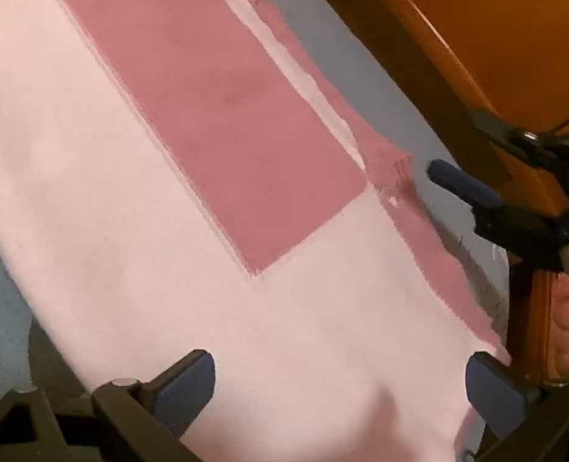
(1) The point at <433, 24> is how far from the camera, in cm? A rough figure will do.
Solution: 42 centimetres
(2) The point at <43, 185> is how far from the camera, in cm? A rough figure will do.
Solution: 15 centimetres
(3) The point at <416, 140> is how far from the camera, in cm? A rough figure will do.
Solution: 43 centimetres
(4) The point at <132, 248> is how far from the camera, in cm? A rough figure will do.
Solution: 16 centimetres
(5) The point at <306, 97> is how far from the camera, in cm? A rough figure will do.
Solution: 27 centimetres
